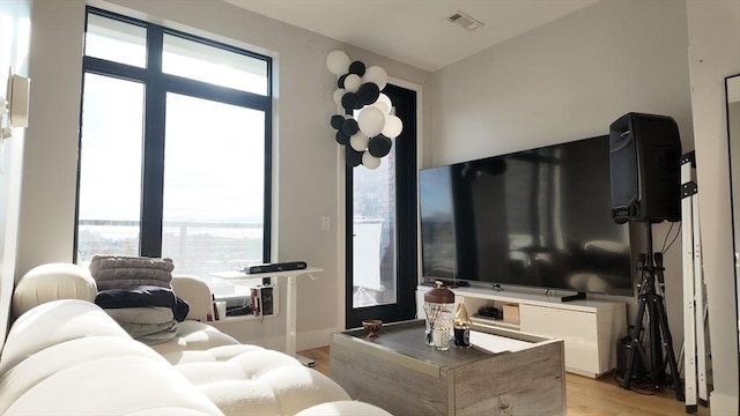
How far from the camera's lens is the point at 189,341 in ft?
6.07

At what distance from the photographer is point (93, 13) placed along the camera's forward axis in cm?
289

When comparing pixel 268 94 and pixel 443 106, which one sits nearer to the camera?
pixel 268 94

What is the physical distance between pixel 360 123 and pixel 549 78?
63.2 inches

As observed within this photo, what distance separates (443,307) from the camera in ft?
6.21

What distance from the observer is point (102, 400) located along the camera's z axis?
46cm

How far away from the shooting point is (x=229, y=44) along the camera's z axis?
342 cm

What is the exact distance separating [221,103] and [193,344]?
6.99ft

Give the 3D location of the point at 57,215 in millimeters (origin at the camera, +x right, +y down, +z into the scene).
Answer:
(-1856, 45, 2600)

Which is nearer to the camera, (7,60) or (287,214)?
(7,60)

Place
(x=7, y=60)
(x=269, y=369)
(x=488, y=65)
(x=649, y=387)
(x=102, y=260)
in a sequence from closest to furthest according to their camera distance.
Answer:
(x=7, y=60) < (x=269, y=369) < (x=102, y=260) < (x=649, y=387) < (x=488, y=65)

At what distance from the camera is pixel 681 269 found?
9.16ft

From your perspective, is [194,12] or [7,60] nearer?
[7,60]

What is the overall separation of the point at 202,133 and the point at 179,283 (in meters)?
1.34

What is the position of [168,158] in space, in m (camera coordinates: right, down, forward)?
(-1.44, -0.35, 3.12)

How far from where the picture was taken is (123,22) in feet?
9.91

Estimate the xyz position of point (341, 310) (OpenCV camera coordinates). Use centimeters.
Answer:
(-25, 89, 380)

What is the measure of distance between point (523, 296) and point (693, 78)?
5.92 feet

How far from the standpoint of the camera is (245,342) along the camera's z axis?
3.28 m

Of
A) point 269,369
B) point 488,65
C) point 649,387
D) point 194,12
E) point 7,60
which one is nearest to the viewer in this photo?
point 7,60

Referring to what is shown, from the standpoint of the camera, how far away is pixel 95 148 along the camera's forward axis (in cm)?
285

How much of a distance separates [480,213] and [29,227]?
10.3 feet

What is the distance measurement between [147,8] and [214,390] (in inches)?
110
